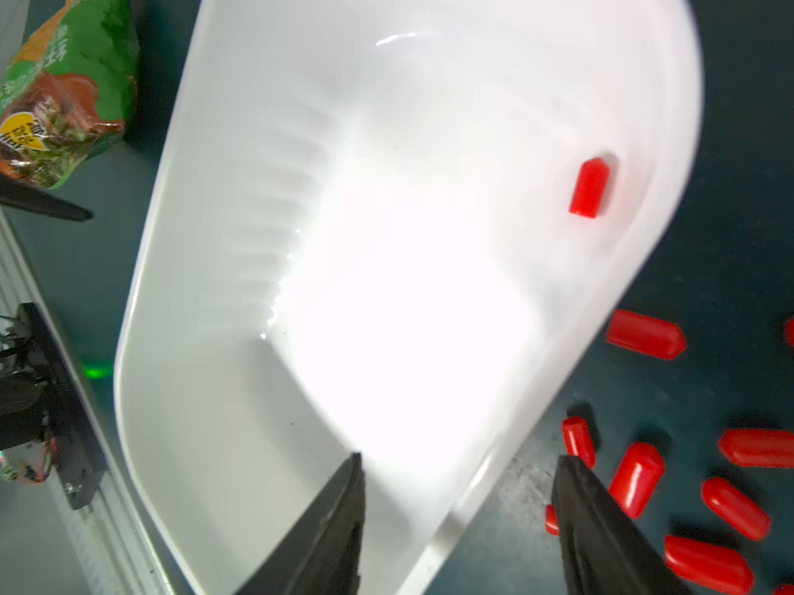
How much reach is still needed along the approach axis to get level with the snack packet at pixel <61, 110> (mm)? Leave out the unit.
Answer: 175
For pointing straight at the snack packet at pixel <61, 110>, is the needed shift up or down in the camera frame?
Answer: up
Is the snack packet at pixel <61, 110> on the gripper's right or left side?
Answer: left
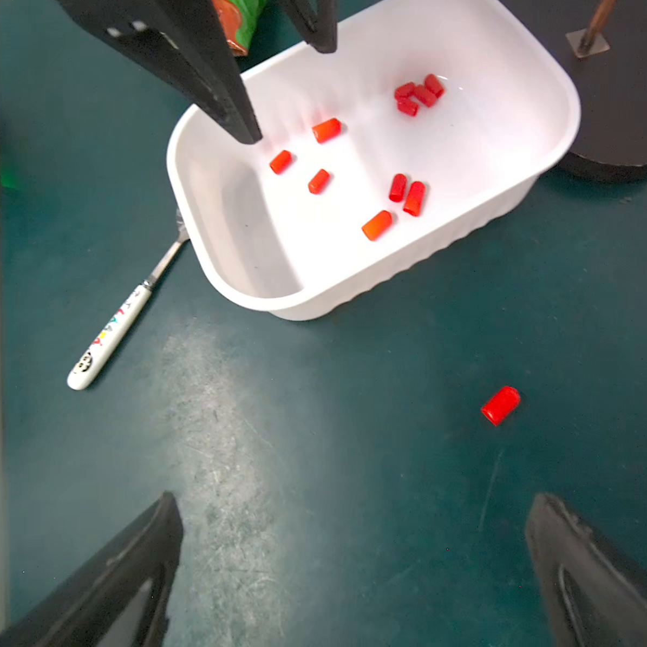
How much reach is still needed along the approach axis to get level with the white storage box at pixel <287, 255> (mm)? Leave out the unit.
Answer: 215
Is the white storage box at pixel <287, 255> on the gripper's right or left side?
Answer: left
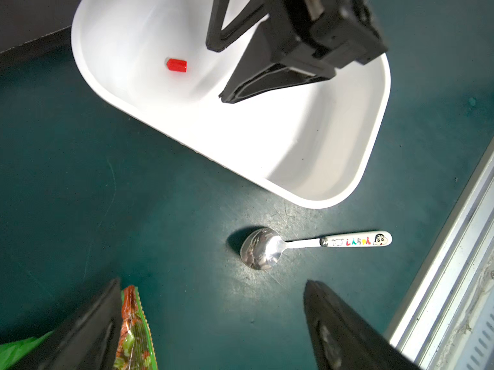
How much reach is still needed along the approach axis to get level with the spoon at pixel <263, 247> (mm)? Leave out the unit.
Answer: 88
Is the spoon at pixel <263, 247> on the gripper's right or left side?
Answer: right
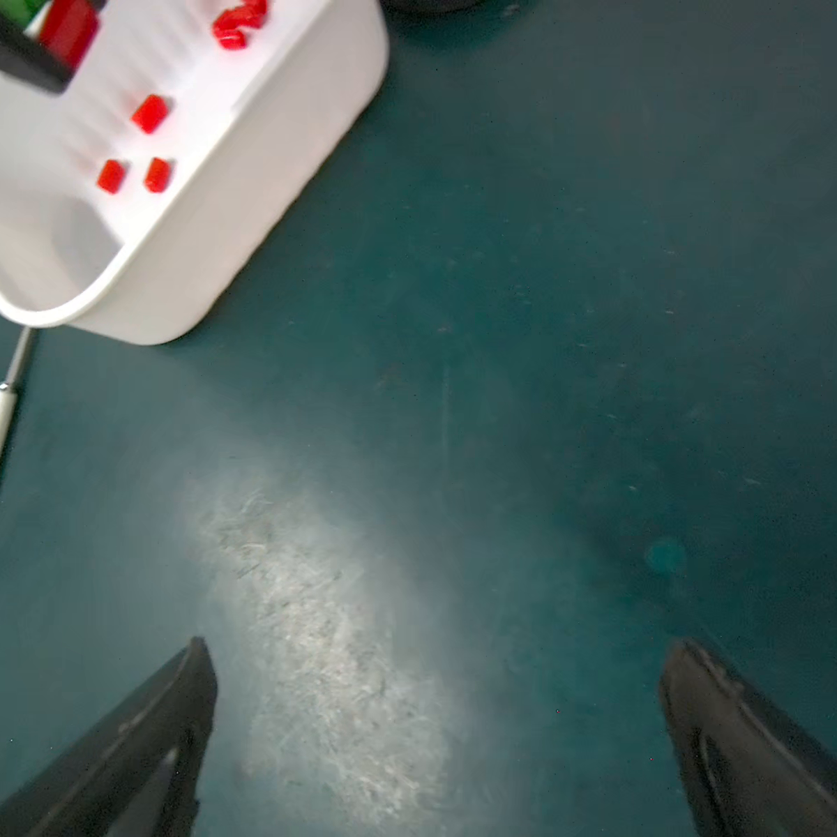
How much reach is still needed along the approach axis to get level with the white storage box at pixel <119, 266> (mm)? Leave out the unit.
Answer: 145
Is the white storage box at pixel <119, 266> on the gripper's right or left side?
Answer: left
